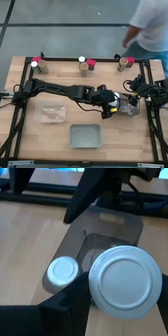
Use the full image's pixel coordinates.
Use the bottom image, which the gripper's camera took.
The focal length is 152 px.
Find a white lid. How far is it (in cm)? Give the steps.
Position in the image: (125, 282)
Edges: (89, 282), (162, 282)
Size in the image = 162 - 89 = 73 px
Real size ≈ 4.4 cm
Distance from the camera = focal length × real size / size in the image = 152 × 4.4 / 73 = 9.2 cm
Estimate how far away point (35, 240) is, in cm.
38.0
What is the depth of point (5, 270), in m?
0.338
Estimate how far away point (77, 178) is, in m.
0.487
